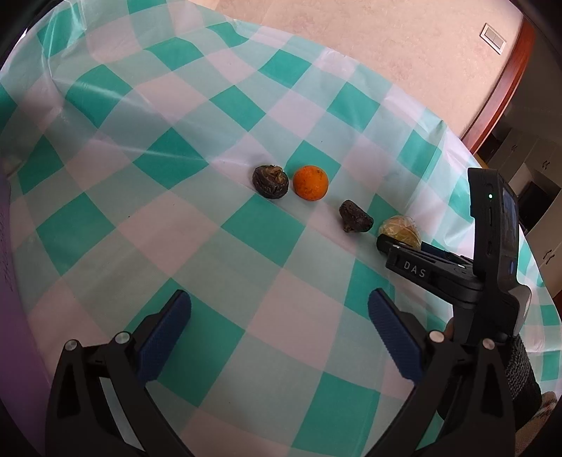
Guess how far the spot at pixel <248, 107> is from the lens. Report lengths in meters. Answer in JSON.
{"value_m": 0.225}

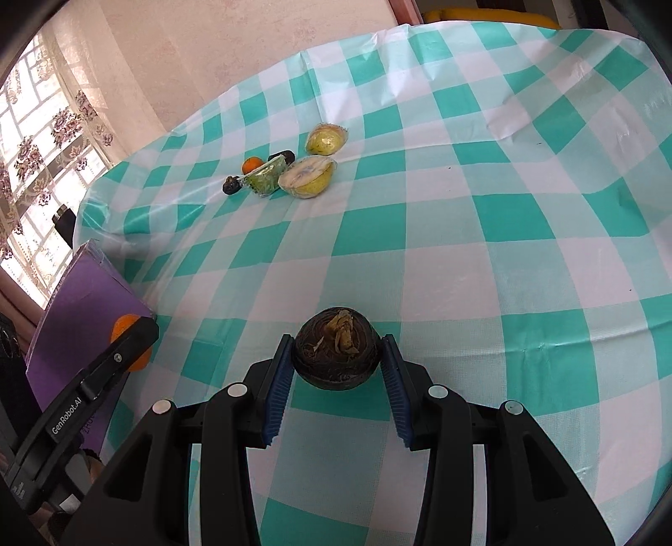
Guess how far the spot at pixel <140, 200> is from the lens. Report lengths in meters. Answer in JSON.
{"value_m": 0.377}

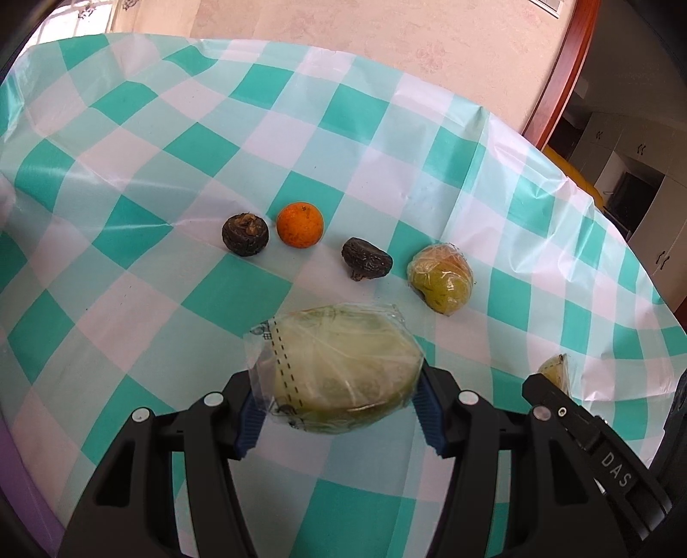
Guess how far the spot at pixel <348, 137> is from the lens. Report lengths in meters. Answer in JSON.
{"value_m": 0.240}

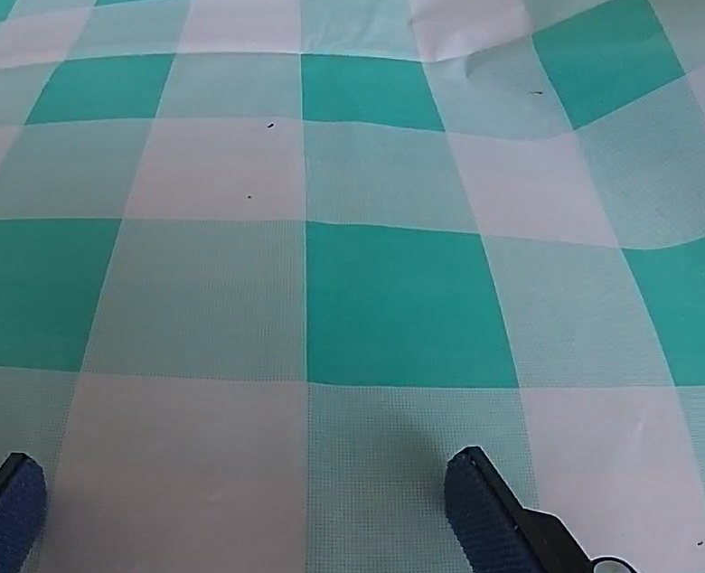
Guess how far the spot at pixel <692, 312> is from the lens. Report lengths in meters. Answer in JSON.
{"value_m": 0.172}

